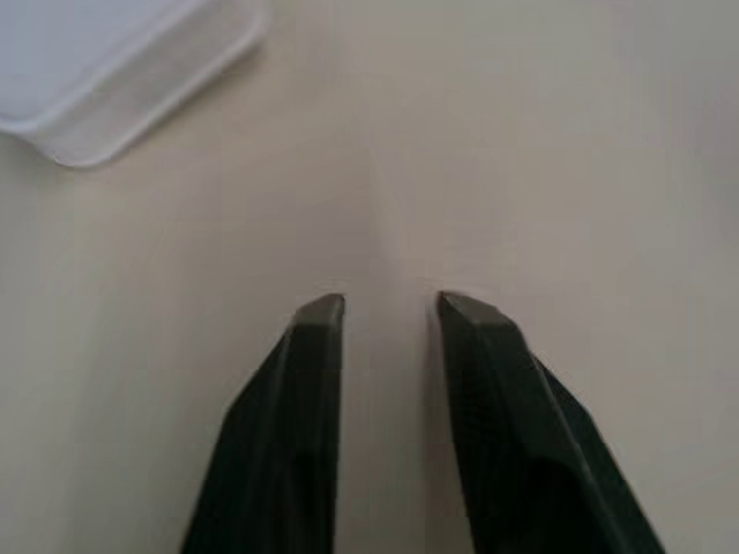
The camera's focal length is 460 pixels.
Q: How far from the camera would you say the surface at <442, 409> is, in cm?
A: Around 8.9 centimetres.
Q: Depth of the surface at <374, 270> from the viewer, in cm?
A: About 10.8 centimetres from the camera.
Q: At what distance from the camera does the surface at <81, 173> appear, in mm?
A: 135 millimetres or so.
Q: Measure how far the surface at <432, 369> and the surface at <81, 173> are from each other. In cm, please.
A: Close to 11.8 centimetres.
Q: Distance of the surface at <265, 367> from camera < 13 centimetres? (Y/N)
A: Y
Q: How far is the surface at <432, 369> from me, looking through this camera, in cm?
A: Roughly 9.5 centimetres.
